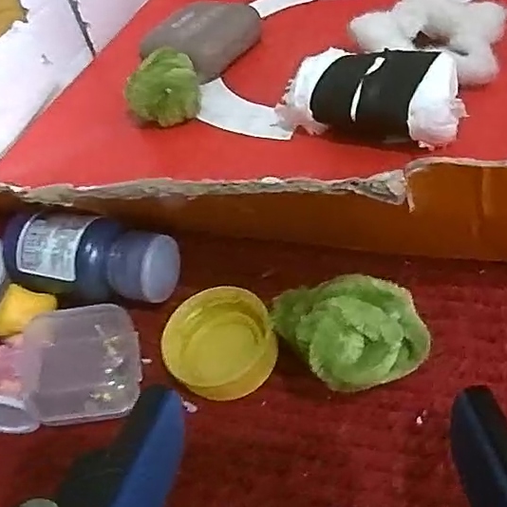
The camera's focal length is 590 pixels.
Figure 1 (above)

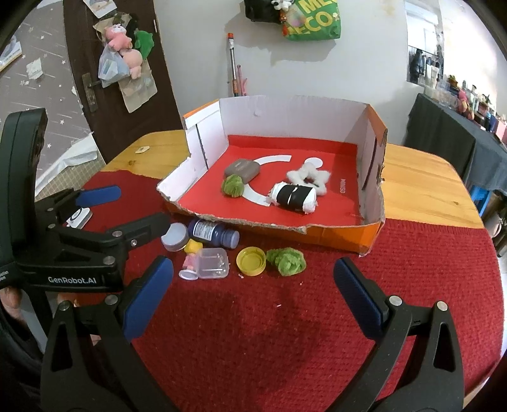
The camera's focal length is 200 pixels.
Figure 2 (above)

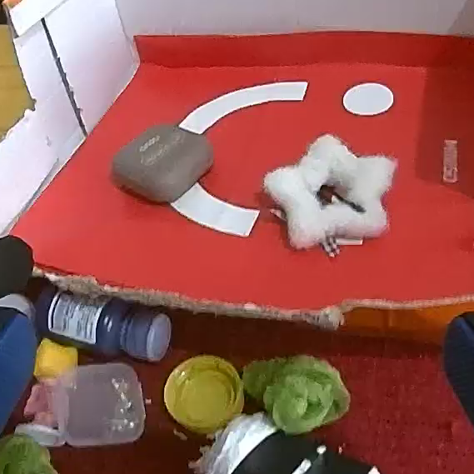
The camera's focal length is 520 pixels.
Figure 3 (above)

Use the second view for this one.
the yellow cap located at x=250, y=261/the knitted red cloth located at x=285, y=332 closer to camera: The knitted red cloth
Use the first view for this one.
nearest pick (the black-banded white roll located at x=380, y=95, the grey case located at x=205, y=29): The black-banded white roll
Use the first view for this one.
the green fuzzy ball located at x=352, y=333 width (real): 29 mm
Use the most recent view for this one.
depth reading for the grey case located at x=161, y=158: 278 mm
